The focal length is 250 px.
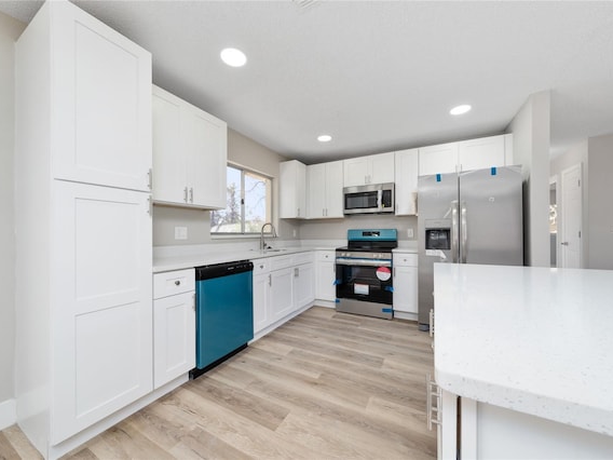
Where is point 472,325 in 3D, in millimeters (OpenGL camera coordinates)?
(404, -233, -619)

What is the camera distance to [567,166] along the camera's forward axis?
4267 millimetres

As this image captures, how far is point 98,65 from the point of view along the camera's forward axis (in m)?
1.39

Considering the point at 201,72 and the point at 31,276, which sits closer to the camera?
the point at 31,276

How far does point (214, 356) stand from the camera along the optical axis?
2.01 m

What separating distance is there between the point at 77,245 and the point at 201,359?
3.77 ft

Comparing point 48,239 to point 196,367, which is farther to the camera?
point 196,367

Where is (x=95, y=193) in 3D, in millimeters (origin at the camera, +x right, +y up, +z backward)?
(-1141, 195, -1352)

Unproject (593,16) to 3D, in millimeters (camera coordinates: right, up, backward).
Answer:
(1700, 1265, -1513)

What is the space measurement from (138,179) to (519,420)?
6.22 ft

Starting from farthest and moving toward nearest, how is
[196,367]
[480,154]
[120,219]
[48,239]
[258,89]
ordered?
[480,154] → [258,89] → [196,367] → [120,219] → [48,239]

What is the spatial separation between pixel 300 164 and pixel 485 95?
241 centimetres

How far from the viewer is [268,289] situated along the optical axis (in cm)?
271

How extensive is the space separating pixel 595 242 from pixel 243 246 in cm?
485

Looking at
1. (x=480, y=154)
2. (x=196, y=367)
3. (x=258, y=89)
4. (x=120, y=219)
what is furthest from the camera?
(x=480, y=154)

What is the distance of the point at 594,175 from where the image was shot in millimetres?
3594

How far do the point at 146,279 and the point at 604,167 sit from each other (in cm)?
564

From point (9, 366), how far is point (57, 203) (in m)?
1.09

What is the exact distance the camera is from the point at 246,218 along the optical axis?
3362 mm

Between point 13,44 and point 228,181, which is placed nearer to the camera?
point 13,44

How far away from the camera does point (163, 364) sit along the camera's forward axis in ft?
5.46

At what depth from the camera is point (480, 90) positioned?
7.40 ft

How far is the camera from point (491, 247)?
259 centimetres
